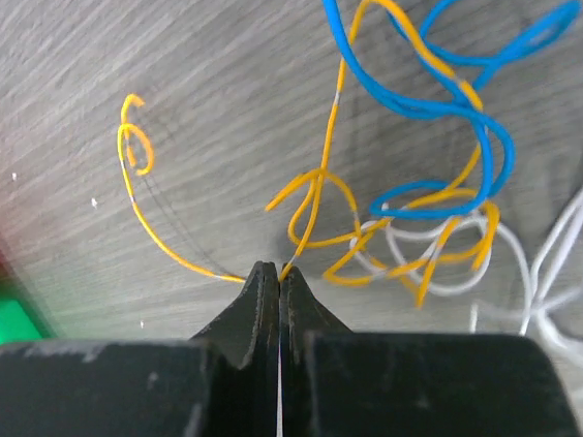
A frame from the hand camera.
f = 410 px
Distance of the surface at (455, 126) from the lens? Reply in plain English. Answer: The surface at (455, 126) lies at roughly 11.1 cm from the camera.
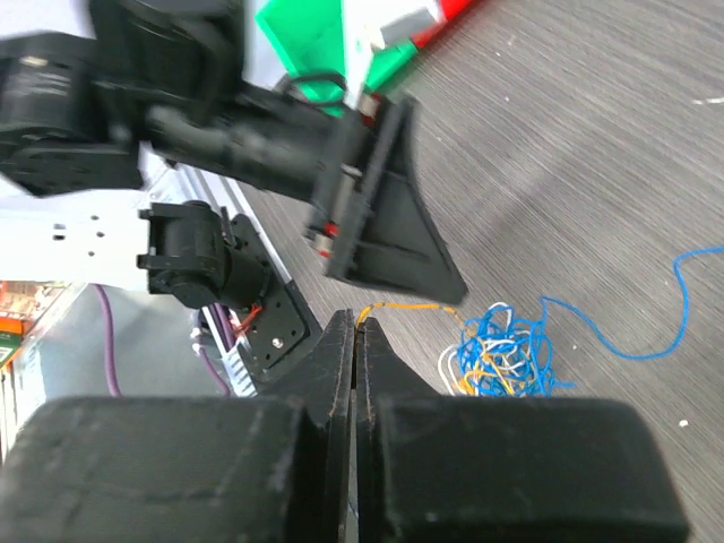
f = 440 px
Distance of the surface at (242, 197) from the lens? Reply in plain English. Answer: The surface at (242, 197) lies at roughly 57.8 cm from the camera.
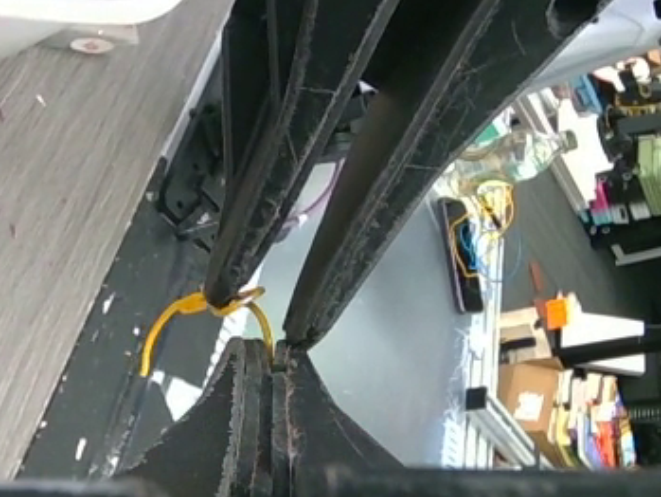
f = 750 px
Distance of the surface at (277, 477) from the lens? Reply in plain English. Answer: The surface at (277, 477) lies at roughly 7.8 cm from the camera.
